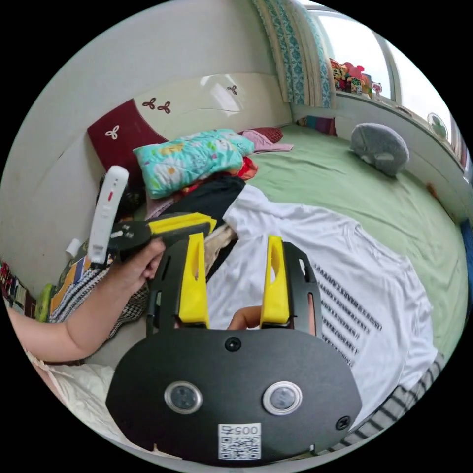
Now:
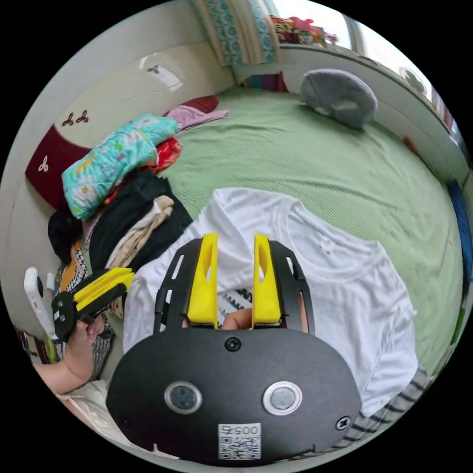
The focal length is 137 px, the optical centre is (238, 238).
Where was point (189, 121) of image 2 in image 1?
[259, 147]
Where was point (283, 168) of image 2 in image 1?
[345, 201]
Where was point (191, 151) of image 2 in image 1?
[268, 172]
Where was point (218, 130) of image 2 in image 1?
[288, 160]
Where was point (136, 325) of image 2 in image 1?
[213, 305]
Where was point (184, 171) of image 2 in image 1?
[267, 186]
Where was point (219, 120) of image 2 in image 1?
[286, 152]
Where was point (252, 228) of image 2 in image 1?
[332, 236]
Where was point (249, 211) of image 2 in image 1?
[328, 225]
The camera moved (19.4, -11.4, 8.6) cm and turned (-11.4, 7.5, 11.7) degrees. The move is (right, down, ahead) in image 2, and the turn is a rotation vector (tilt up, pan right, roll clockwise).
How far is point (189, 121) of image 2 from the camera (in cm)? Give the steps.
In image 1: (259, 147)
Lens distortion: too large to triangulate
Depth ~ 62.5 cm
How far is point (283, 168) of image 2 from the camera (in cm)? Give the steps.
In image 1: (345, 201)
Lens distortion: too large to triangulate
Depth ~ 36.0 cm
